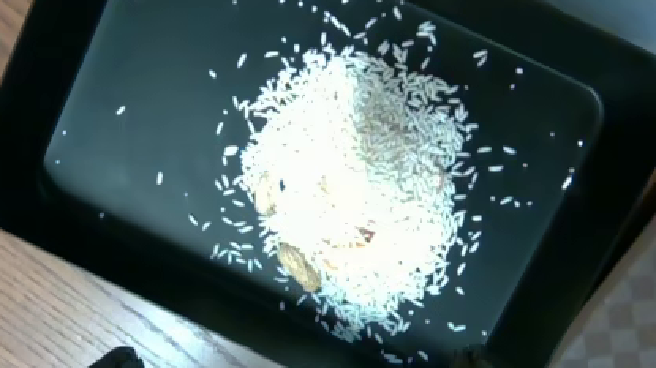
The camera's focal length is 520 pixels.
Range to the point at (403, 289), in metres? 0.262 metres, roughly.
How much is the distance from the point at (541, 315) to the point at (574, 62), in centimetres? That's roughly 11.8 centimetres.
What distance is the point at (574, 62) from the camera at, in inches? The point at (574, 62) sits about 9.6 inches away.
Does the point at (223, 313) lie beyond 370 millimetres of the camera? No.
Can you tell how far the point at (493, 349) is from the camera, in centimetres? Estimated at 26.2 centimetres.
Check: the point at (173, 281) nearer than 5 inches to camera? No.
